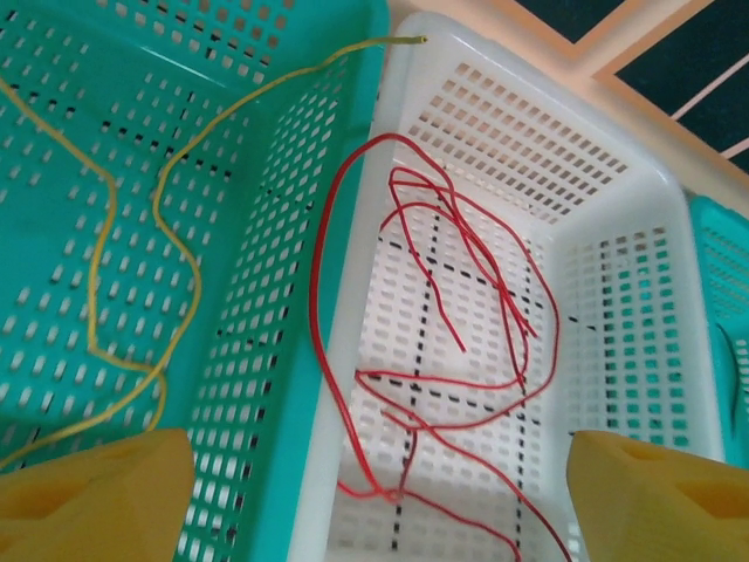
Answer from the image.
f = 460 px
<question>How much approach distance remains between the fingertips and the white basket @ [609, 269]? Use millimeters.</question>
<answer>Approximately 272 millimeters.</answer>
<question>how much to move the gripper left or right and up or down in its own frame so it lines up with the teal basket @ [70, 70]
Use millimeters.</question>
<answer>The in-plane displacement from the gripper axis to the teal basket @ [70, 70] amounts to 178 millimeters to the left and 65 millimeters up.</answer>
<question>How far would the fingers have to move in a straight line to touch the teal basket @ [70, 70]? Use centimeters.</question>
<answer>About 29.4 centimeters.</answer>
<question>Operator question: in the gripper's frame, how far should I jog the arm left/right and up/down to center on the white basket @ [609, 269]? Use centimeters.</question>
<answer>The gripper should go 18.9 centimeters to the right and 8.4 centimeters down.</answer>
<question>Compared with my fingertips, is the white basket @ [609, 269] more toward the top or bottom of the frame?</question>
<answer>The white basket @ [609, 269] is nearer the top of the frame than the fingertips.</answer>
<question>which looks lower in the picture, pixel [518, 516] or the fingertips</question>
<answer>In the picture, pixel [518, 516] appears lower than the fingertips.</answer>
